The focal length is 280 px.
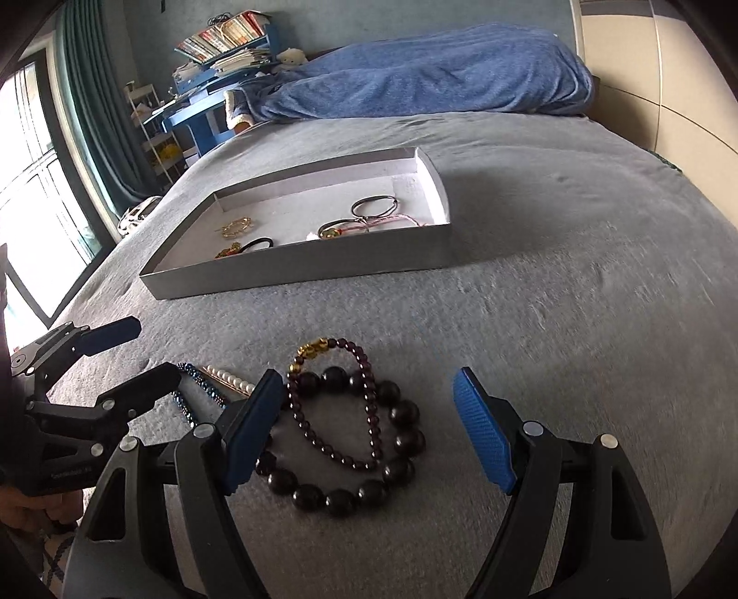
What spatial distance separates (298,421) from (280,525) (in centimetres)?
5.5

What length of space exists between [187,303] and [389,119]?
714 millimetres

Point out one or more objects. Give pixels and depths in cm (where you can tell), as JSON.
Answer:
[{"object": "thin purple bead bracelet", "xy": [341, 405]}, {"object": "pearl strand", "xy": [231, 378]}, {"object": "blue blanket", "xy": [428, 70], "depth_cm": 71.0}, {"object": "shallow grey tray", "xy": [295, 271], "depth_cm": 20.5}, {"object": "large dark bead bracelet", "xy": [364, 460]}]

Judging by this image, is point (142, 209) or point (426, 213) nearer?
point (426, 213)

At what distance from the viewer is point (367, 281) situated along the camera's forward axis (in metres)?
0.202

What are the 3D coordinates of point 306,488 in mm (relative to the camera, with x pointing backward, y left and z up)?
(-104, 26, -81)

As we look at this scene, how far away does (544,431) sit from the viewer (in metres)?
0.066

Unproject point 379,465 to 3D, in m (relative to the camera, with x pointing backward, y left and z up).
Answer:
(-0.113, -0.006, -0.073)

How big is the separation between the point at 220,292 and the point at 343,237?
0.126 meters

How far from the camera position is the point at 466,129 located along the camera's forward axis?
495 mm

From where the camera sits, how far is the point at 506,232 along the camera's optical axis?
216 millimetres

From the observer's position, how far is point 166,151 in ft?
5.049

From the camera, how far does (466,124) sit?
1.738ft

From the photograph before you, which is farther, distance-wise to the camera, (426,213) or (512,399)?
(426,213)

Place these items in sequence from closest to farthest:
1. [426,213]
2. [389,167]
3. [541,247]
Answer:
[541,247], [426,213], [389,167]

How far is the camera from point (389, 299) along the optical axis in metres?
0.186

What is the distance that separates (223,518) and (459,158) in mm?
447

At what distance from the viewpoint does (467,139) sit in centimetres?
43.6
